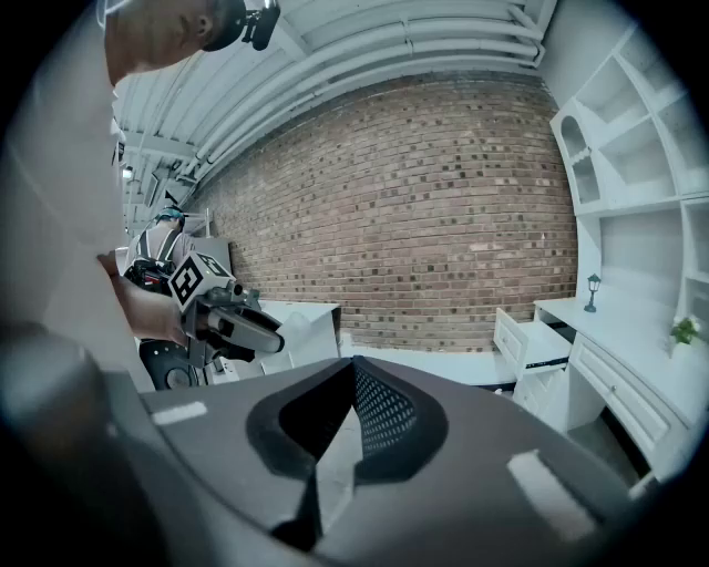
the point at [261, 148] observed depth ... 137.6 cm
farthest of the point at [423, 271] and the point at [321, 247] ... The point at [321, 247]
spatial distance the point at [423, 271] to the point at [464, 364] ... 76.0 cm
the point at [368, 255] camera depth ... 118.9 cm
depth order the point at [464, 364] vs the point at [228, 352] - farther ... The point at [464, 364]
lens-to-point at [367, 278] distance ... 122.4 cm
